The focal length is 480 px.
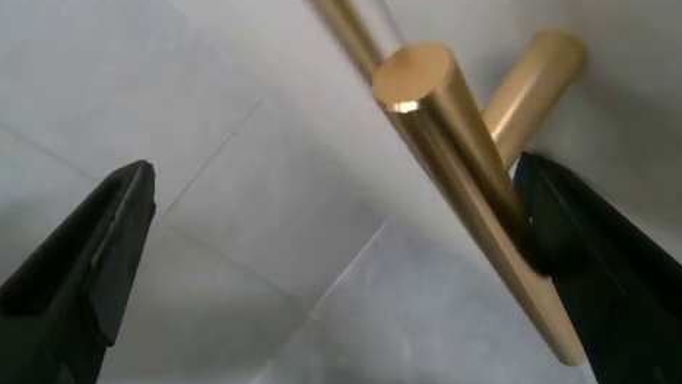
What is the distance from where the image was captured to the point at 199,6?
39.8cm

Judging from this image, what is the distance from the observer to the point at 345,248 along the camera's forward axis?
0.855 m

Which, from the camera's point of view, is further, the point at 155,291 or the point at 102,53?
the point at 155,291

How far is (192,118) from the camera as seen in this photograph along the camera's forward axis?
19.69 inches

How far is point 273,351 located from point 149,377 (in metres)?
0.232

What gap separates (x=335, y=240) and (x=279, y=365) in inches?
10.37

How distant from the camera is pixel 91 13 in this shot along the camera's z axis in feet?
1.321

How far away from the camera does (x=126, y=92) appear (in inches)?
17.78

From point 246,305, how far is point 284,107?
0.385 m

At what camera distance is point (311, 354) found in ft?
2.858

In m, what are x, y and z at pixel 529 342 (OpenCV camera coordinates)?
(0.264, 0.212, 0.702)

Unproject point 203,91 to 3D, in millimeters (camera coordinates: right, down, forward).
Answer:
(-144, -106, 491)

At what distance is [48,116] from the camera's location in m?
0.426

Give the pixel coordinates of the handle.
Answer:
(463, 173)

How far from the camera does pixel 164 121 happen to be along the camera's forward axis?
1.594 feet

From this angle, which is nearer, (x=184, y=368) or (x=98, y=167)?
(x=98, y=167)

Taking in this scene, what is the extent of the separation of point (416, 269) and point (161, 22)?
577 mm
